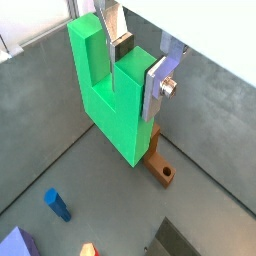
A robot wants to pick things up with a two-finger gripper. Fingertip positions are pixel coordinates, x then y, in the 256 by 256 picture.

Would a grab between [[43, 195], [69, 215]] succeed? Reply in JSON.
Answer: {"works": true}

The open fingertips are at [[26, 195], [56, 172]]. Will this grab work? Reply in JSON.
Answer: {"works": false, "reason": "misses"}

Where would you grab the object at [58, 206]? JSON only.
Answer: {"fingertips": [[47, 216], [65, 192]]}

